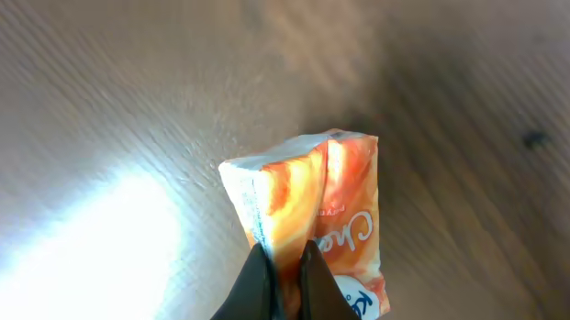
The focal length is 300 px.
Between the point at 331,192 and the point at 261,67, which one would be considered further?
the point at 261,67

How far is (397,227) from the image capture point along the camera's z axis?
0.173 meters

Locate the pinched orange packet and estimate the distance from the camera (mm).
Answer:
(310, 207), 87 mm

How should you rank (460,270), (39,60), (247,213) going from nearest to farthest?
1. (247,213)
2. (39,60)
3. (460,270)

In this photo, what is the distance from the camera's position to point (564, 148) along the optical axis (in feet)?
0.615

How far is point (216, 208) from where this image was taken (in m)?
0.159

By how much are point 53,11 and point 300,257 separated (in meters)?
0.174

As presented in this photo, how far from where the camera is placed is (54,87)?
14.9cm

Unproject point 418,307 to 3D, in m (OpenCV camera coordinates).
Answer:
(0.078, 0.086, 0.174)

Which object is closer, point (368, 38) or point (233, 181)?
point (233, 181)

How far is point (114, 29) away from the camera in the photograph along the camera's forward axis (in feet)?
0.502

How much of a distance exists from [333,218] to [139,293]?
4.60 inches

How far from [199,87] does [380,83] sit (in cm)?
10.2

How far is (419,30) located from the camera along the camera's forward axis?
175 millimetres

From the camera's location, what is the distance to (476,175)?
0.179 metres

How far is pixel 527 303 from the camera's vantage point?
183 mm

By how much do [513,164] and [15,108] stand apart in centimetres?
28.0

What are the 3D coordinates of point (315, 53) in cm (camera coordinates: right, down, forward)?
(1.7, -6.0, 16.7)
